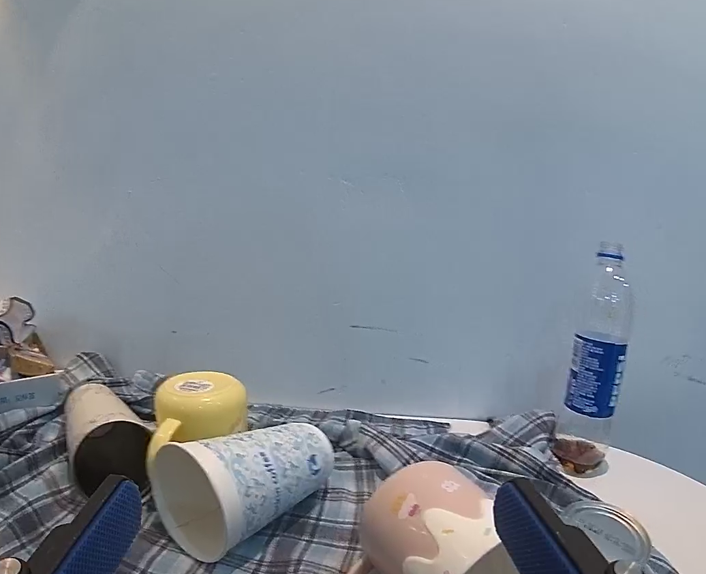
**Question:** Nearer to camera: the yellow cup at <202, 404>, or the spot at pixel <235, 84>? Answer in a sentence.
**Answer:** The yellow cup at <202, 404> is closer.

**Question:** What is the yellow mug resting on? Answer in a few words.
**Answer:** A plaid cloth

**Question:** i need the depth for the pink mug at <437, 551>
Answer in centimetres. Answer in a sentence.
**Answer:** I'd say 17.5cm.

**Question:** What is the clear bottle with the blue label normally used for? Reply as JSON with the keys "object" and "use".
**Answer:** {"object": "clear bottle with blue label", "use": "holding a drink"}

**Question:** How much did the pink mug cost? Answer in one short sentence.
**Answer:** The photo doesn't show what the pink mug cost, so I can't tell.

